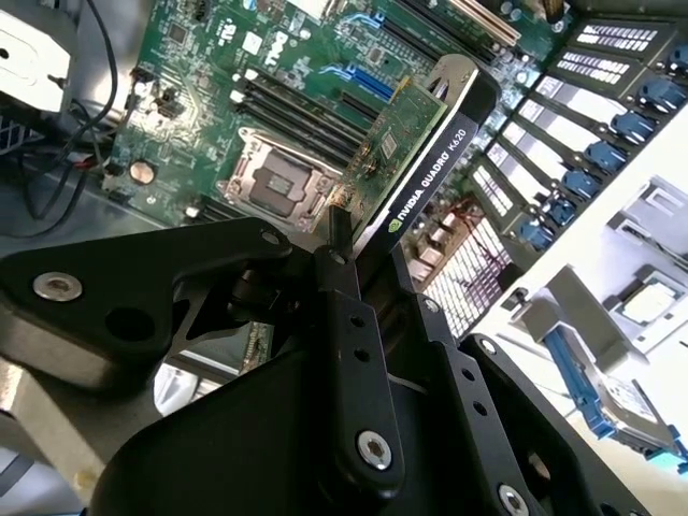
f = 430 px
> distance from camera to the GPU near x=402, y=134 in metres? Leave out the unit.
0.133
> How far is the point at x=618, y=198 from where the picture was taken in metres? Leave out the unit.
0.234
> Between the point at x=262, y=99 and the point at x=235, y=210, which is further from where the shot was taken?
point at x=235, y=210
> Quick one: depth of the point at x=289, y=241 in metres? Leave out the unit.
0.113
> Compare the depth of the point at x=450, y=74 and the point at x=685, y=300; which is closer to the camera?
point at x=450, y=74
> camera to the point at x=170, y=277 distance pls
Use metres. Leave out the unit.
0.079
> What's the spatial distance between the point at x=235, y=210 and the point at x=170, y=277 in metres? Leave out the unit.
0.332
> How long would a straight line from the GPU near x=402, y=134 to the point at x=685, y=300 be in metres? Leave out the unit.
0.520
